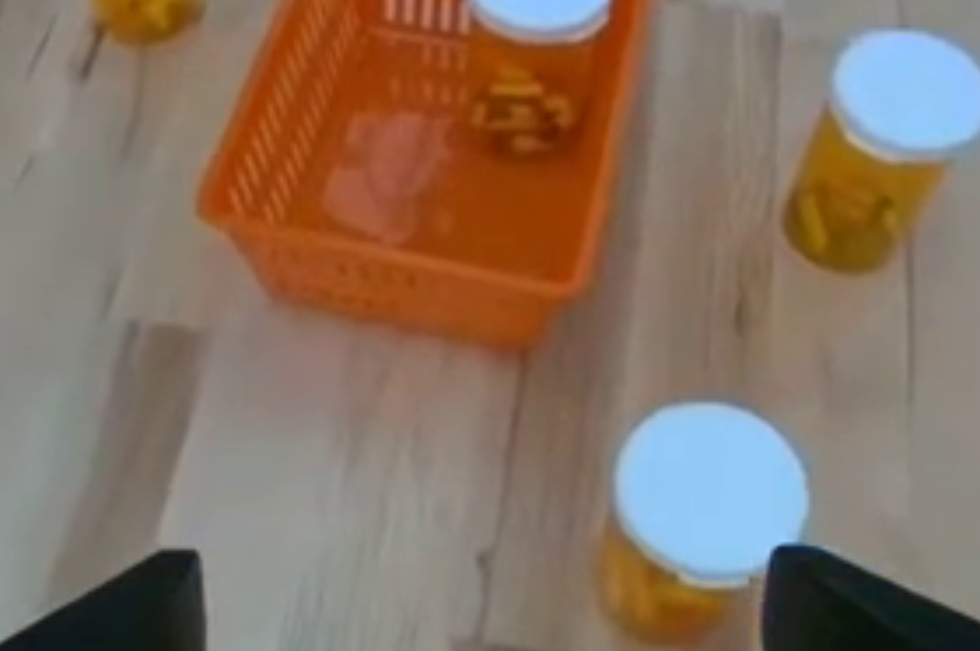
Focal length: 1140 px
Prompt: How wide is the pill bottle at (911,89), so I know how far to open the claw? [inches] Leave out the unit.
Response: 1.6

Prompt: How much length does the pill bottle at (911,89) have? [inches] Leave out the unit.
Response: 2.9

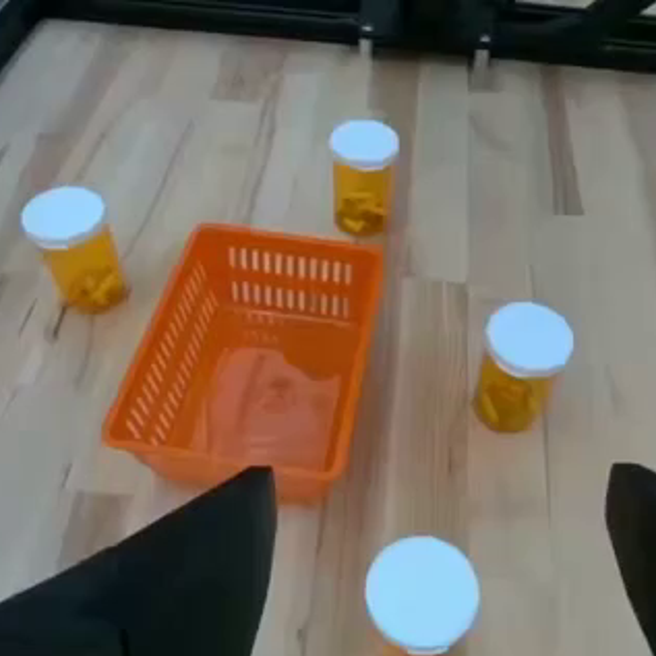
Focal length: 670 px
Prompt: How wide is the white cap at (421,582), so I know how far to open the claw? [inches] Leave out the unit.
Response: 1.8

